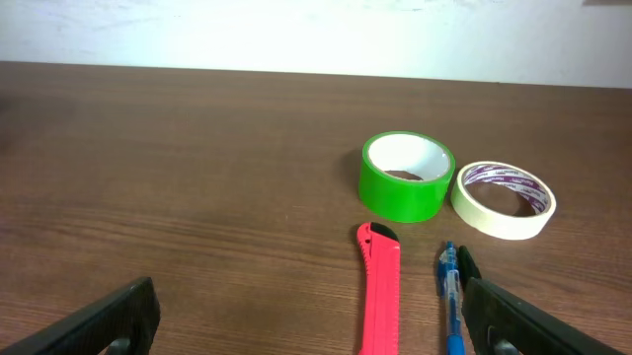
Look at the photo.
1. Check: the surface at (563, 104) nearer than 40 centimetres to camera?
no
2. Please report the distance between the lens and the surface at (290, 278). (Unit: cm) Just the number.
26.9
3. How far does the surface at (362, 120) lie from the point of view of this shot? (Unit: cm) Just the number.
46.9
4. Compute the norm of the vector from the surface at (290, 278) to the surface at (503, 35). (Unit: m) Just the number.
0.529
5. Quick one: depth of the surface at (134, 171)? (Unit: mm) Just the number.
380
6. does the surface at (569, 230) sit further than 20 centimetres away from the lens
yes
